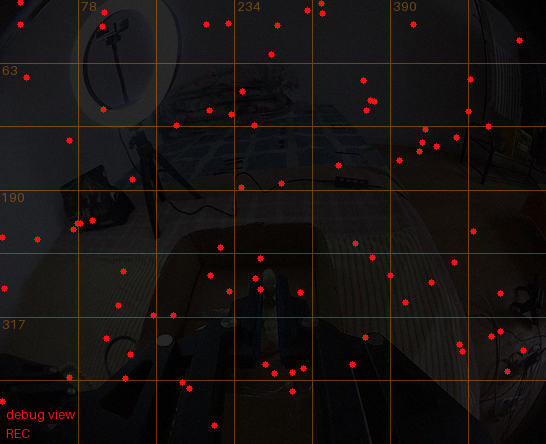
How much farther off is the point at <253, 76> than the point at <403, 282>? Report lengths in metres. 0.560 m.
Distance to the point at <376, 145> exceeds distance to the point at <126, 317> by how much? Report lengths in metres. It's 1.124 m farther away.
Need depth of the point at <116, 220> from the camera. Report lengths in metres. Looks like 0.407 m.
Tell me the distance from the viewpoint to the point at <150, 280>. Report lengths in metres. Looks like 0.276 m.
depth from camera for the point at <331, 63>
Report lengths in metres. The point at <331, 63> sits about 1.048 m away.
